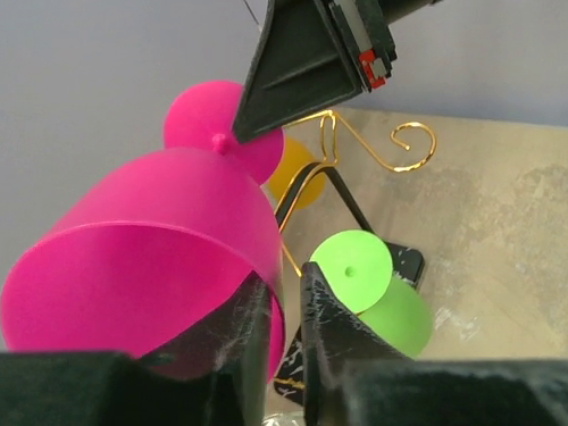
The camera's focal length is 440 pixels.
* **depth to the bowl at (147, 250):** 194 millimetres
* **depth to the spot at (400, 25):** 684 millimetres
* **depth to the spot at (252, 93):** 253 millimetres
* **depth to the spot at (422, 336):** 455 millimetres
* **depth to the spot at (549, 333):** 534 millimetres
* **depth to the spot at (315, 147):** 864 millimetres
